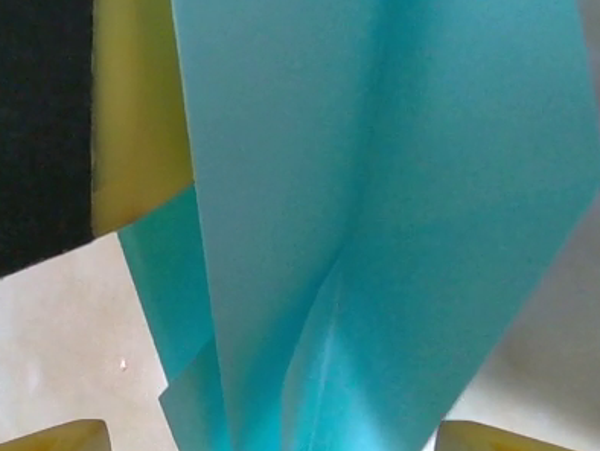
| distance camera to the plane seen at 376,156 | 4.2 in |
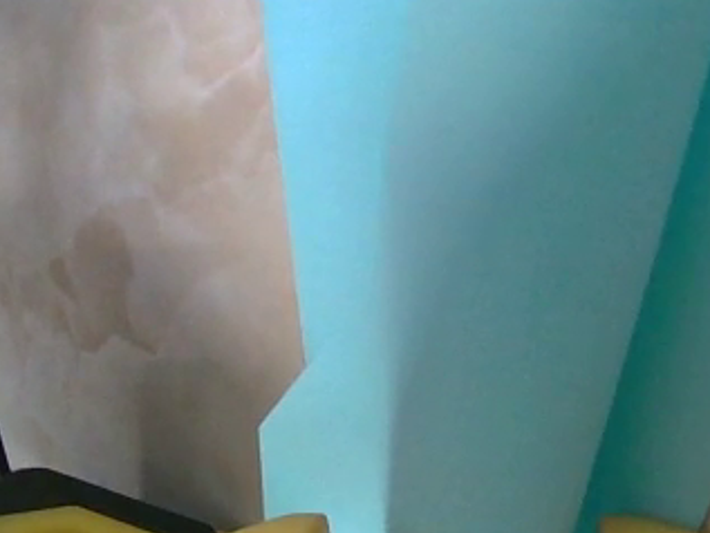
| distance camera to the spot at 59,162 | 7.4 in |
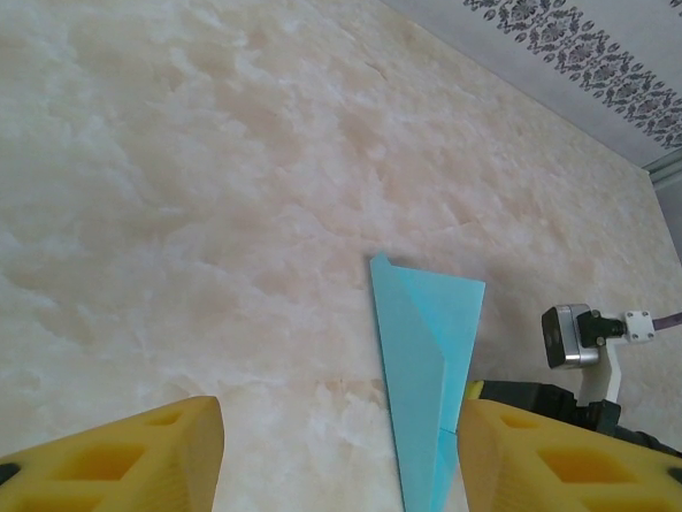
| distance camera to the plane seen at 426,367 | 11.3 in |
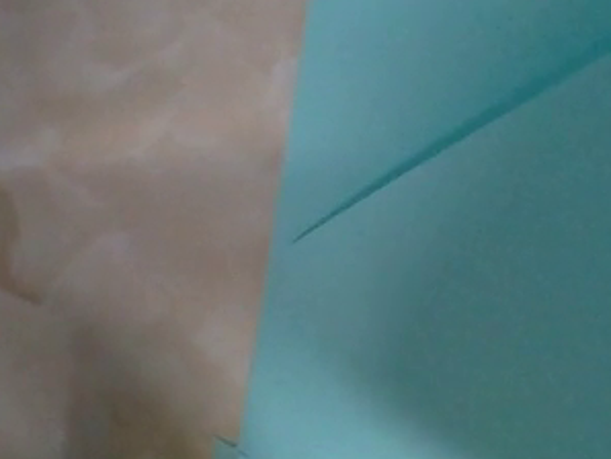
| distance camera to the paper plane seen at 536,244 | 3.7 in |
